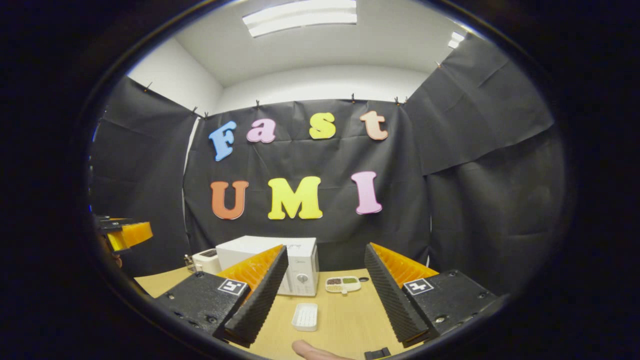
Operator: What's the z-distance of the small divided tray at pixel (343, 284) from the camera?
1: 61.3 centimeters
2: 29.6 centimeters
3: 42.6 centimeters
4: 20.6 centimeters
Robot: 1
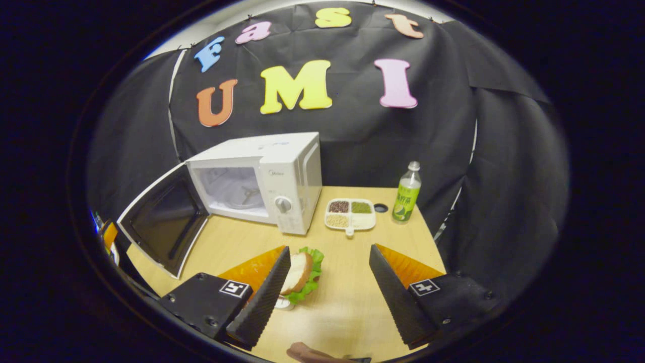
Operator: What's the z-distance of the divided snack tray at pixel (350, 214) from the camera?
1: 51.5 centimeters
2: 101.7 centimeters
Robot: 1
